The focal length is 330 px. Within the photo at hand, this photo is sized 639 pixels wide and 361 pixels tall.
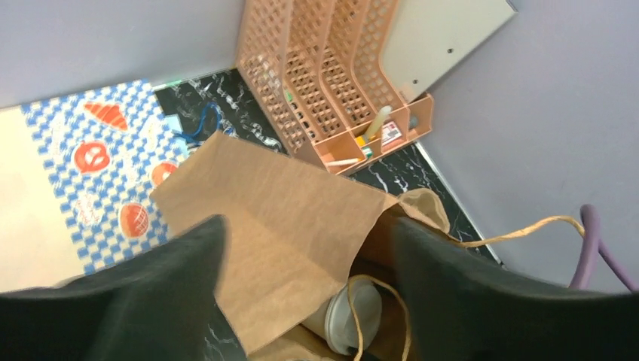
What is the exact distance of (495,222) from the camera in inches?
28.87

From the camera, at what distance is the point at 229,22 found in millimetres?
567

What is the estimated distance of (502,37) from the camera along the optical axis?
0.569 meters

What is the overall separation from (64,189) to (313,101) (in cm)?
46.0

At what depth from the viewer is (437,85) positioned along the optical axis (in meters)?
0.706

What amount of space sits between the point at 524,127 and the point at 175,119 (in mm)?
635

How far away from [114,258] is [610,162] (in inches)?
30.31

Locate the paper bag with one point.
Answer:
(286, 241)

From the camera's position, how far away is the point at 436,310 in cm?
9.8

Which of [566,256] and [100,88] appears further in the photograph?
[566,256]

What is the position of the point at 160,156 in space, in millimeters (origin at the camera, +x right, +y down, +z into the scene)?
(-240, -42, 507)

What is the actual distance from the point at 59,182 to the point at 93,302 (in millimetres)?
504

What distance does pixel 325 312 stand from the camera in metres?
0.361

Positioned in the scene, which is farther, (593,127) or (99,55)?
(593,127)

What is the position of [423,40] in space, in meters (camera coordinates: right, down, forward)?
(0.214, -0.278, 0.629)

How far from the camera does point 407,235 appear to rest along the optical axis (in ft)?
0.418

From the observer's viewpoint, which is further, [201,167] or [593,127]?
[593,127]

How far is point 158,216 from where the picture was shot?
0.480m
